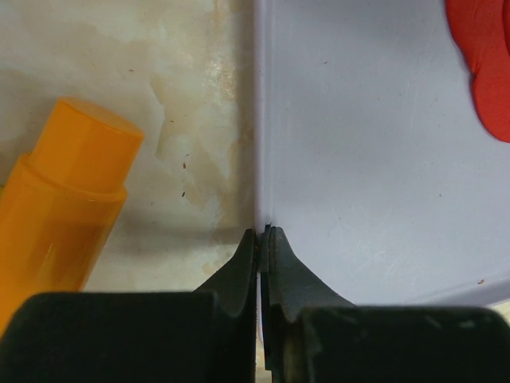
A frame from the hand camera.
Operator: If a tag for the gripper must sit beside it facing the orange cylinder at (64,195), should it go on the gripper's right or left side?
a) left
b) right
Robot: a) left
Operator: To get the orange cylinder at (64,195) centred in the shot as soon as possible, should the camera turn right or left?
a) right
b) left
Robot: b) left
